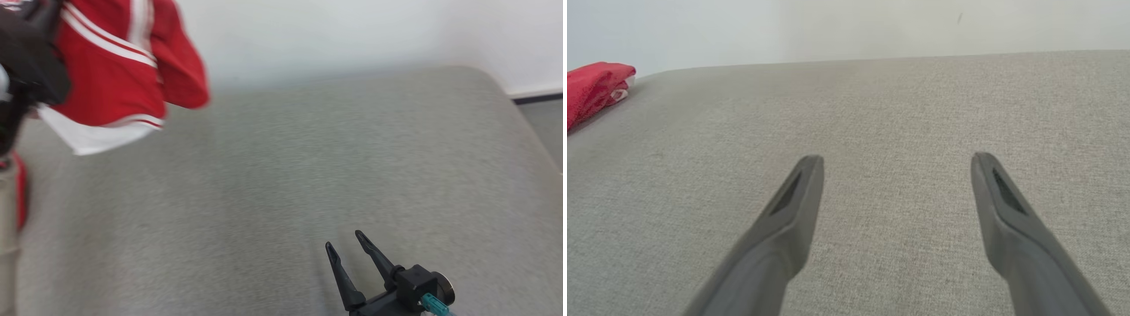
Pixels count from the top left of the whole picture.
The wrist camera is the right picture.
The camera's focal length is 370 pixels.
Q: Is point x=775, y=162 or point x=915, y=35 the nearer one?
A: point x=775, y=162
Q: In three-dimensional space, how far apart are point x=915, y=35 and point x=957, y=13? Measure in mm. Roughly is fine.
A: 80 mm
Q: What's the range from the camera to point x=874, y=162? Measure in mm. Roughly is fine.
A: 273 mm
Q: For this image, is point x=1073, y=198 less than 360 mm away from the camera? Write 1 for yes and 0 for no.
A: 1
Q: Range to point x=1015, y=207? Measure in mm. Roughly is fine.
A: 84 mm
